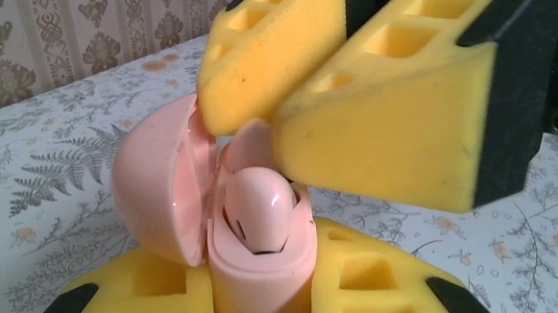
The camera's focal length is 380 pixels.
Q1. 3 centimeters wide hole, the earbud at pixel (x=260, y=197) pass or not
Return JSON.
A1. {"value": true}

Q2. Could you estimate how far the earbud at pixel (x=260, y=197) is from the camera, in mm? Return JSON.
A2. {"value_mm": 65}

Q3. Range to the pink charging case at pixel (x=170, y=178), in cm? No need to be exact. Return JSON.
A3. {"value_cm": 6}

